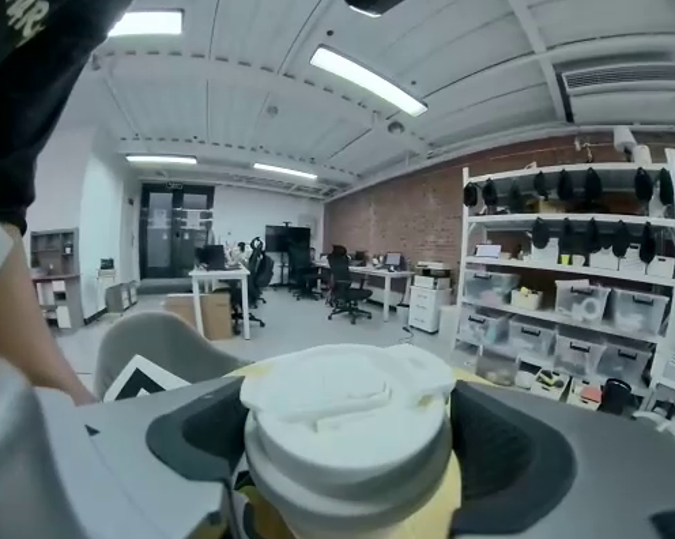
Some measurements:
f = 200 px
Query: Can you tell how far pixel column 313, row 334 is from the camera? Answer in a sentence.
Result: That's 2.52 m.
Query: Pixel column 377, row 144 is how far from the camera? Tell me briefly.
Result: Roughly 3.21 m.
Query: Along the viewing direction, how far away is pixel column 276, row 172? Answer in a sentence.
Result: The camera is 4.40 m from pixel column 276, row 172.
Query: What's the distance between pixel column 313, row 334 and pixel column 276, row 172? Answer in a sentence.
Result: It's about 3.71 m.
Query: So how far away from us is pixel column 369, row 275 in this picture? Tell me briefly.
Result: About 4.22 m from the camera.
